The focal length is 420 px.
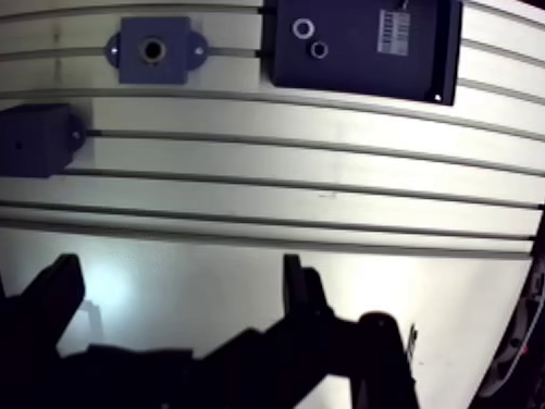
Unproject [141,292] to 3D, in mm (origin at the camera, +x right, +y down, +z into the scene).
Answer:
(-174, 117, 530)

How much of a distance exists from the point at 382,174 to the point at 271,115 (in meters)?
0.15

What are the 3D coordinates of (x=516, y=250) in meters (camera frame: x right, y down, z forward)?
(0.366, 0.067, 0.546)

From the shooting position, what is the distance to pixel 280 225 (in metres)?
0.52

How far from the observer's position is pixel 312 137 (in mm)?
480

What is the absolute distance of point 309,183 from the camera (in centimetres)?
50.5

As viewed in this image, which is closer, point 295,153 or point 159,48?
point 159,48

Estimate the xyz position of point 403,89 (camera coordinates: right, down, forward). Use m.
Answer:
(0.152, -0.133, 0.455)

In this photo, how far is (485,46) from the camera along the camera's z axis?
1.469ft

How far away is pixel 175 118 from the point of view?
1.528 ft

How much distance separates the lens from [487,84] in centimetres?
46.0

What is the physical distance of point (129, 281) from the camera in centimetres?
52.4

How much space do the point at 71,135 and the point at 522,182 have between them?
59.6 centimetres

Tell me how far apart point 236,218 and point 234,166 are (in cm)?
6.7

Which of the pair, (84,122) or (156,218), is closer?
(84,122)

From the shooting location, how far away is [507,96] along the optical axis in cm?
46.6

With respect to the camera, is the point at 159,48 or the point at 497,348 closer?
the point at 159,48

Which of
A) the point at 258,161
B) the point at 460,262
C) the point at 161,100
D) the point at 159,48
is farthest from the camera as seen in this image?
the point at 460,262

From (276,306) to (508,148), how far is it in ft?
1.24

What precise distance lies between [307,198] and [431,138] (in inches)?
6.78

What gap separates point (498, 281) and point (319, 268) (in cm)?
28.0

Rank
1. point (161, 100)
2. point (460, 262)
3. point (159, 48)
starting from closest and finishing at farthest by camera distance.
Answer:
point (159, 48) < point (161, 100) < point (460, 262)

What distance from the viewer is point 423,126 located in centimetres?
47.8
